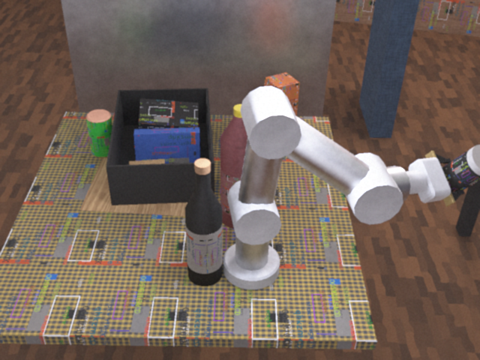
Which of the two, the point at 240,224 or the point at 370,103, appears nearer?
the point at 240,224

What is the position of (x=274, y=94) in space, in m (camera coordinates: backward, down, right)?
(-1.092, -0.157, 0.064)

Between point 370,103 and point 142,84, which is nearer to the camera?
point 142,84

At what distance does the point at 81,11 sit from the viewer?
1845 mm

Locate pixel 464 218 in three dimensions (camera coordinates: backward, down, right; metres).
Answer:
(-2.413, 0.157, 0.910)

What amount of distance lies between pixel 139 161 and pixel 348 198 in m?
0.641

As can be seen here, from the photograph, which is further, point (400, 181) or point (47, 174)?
point (47, 174)

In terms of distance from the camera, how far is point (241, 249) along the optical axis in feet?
4.110

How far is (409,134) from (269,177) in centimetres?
213.7

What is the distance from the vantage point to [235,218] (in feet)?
3.875

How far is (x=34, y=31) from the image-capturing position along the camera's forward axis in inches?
159.23

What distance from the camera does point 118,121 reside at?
1664 mm

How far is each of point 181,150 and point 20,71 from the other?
2351mm

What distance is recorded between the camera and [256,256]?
49.46 inches

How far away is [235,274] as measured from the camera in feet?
4.168

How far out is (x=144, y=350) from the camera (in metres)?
1.991

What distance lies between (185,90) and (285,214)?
50.8 centimetres
